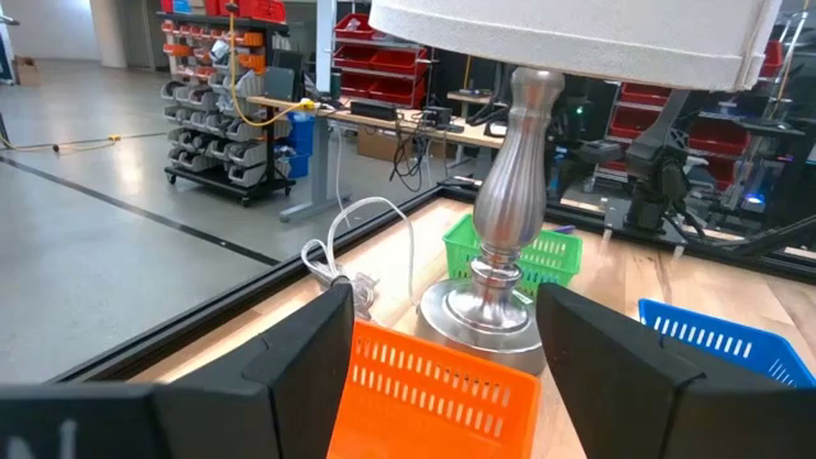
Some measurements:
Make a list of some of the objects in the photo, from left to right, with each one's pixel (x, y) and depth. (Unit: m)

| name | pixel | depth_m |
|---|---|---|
| cardboard box | [26, 70] | 4.488 |
| gray storage bin | [246, 154] | 2.610 |
| blue storage bin | [301, 134] | 3.084 |
| red storage bin | [347, 56] | 4.811 |
| red storage bin | [360, 86] | 4.935 |
| red storage bin | [390, 91] | 4.916 |
| red storage bin | [404, 63] | 4.726 |
| orange plastic basket | [406, 397] | 0.304 |
| silver metal table lamp | [483, 315] | 0.360 |
| green plastic basket | [553, 256] | 0.531 |
| wooden desk | [617, 274] | 0.570 |
| blue plastic basket | [768, 353] | 0.347 |

